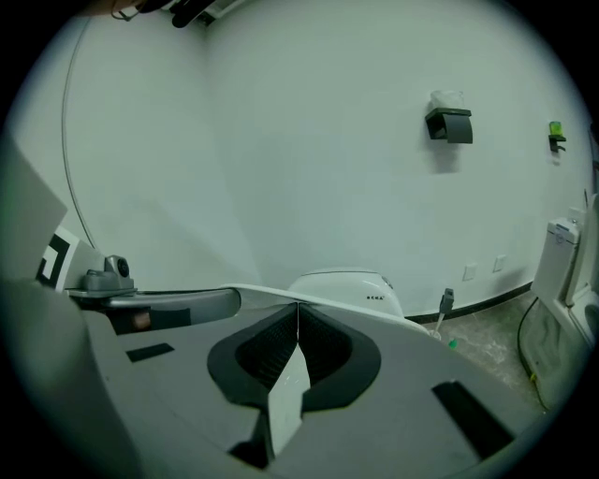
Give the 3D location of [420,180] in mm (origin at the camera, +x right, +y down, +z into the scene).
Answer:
(500, -234, 460)

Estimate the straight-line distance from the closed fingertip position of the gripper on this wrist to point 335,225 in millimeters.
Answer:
578

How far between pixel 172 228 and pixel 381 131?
0.942 metres

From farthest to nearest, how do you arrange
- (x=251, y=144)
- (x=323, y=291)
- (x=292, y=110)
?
(x=251, y=144)
(x=292, y=110)
(x=323, y=291)

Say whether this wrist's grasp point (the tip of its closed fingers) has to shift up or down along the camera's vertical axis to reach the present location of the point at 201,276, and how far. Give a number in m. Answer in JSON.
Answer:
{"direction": "down", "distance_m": 0.132}

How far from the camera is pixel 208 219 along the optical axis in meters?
0.637

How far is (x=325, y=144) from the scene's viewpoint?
540 mm

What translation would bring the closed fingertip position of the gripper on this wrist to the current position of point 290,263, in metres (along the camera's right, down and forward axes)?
(-0.047, 0.102, 0.698)

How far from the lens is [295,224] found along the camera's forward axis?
2.335 ft

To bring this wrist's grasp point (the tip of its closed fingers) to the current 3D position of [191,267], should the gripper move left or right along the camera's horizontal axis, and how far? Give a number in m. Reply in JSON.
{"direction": "left", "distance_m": 0.471}

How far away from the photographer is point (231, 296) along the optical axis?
118mm

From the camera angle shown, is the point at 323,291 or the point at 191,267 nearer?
the point at 323,291

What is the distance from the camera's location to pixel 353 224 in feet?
2.034

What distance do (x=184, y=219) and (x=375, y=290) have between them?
2.535 feet

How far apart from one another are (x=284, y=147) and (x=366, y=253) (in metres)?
0.631

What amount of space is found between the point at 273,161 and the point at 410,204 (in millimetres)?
652

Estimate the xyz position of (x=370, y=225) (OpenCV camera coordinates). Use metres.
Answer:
(0.314, -0.048, 0.596)

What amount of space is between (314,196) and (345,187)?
14.4cm

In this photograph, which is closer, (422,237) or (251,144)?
(422,237)

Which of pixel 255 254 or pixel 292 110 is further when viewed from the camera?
pixel 255 254

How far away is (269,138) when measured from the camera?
0.602 metres

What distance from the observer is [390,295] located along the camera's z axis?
335 mm

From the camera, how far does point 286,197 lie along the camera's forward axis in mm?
679

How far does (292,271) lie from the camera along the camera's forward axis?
82.1 centimetres

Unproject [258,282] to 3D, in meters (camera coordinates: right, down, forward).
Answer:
(-0.279, 0.309, 0.915)

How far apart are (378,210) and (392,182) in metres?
0.129

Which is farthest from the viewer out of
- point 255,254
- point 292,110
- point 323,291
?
point 255,254
